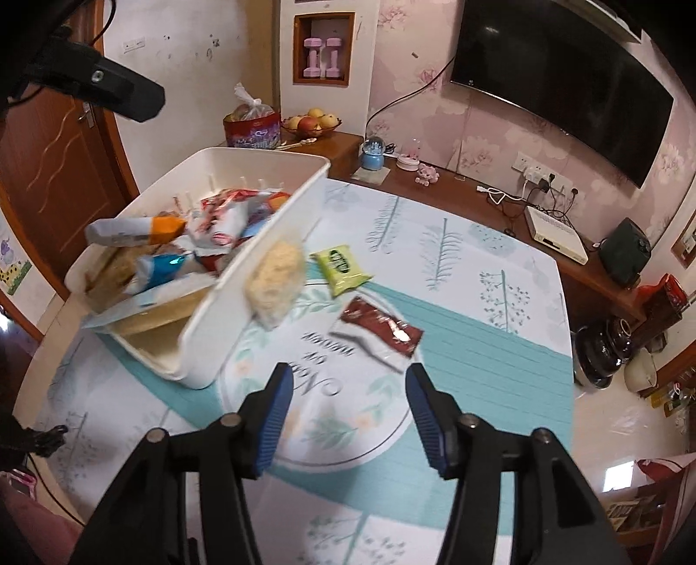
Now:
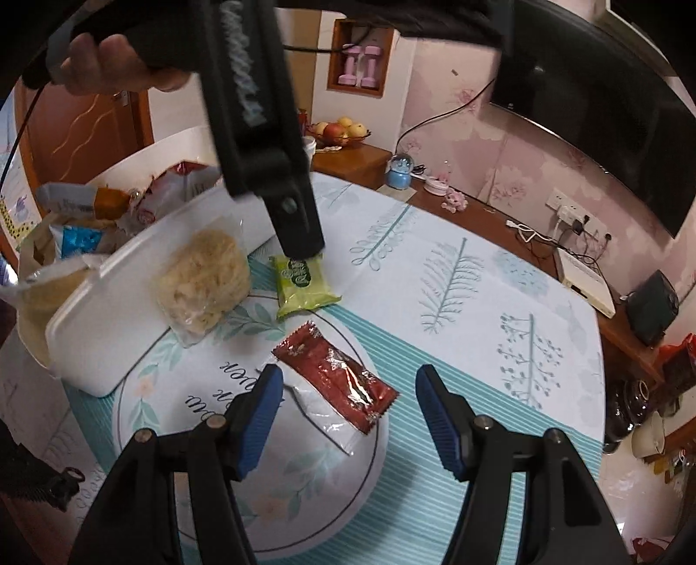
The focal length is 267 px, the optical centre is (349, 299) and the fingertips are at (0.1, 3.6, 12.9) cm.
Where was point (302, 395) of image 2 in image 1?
[366, 342]
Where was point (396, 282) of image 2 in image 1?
[404, 259]
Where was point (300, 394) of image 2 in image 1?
[364, 342]
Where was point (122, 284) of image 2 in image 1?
[229, 292]
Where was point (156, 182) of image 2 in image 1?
[219, 210]
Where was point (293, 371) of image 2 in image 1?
[356, 328]
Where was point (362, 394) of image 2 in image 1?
[401, 335]
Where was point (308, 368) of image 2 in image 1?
[365, 325]
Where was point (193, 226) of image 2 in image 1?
[269, 241]
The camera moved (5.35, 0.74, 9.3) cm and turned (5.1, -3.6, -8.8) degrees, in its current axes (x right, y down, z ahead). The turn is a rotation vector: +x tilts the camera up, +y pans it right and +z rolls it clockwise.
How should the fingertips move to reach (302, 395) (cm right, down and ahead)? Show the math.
Match in image 1: (366, 342)
Lens distortion: small
With the camera's turn undone = (366, 342) rotated by (-5.1, 3.6, 8.8) degrees = (375, 370)
Disparity in x = 375 - 302 = 73 px
Pixels from centre = 375 - 349 = 26 px
Depth = (focal length * move right - pixels from centre * move ahead) / disparity = (267 * 5.35 - 26 * 9.3) / 73 = (1428.45 - 241.8) / 73 = 1186.65 / 73 = 16.3 cm
Right of the camera ≈ -3.0 cm
Down from the camera ≈ 6.2 cm
Offset = (right, down, depth) - fingertips = (-3.0, 6.2, 16.3) - (0.1, 3.6, 12.9) = (-3.1, 2.6, 3.4) cm
Between the fingers? no
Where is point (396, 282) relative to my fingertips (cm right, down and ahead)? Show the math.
Match in image 1: (404, 259)
Lens distortion: small
With the camera's turn undone = (404, 259) rotated by (-5.1, 3.6, 8.8) degrees = (425, 293)
Disparity in x = 425 - 396 = 29 px
Pixels from centre = 425 - 349 = 76 px
Depth = (focal length * move right - pixels from centre * move ahead) / disparity = (267 * 5.35 - 76 * 9.3) / 29 = (1428.45 - 706.8) / 29 = 721.65 / 29 = 24.9 cm
Right of the camera = (x - centre x) * depth / focal length = (396 - 349) * 24.9 / 267 = 4.4 cm
Down from the camera = (y - centre y) * depth / focal length = (282 - 299) * 24.9 / 267 = -1.6 cm
Offset = (right, down, depth) - fingertips = (4.4, -1.6, 24.9) - (0.1, 3.6, 12.9) = (4.3, -5.2, 12.0) cm
Between the fingers? no
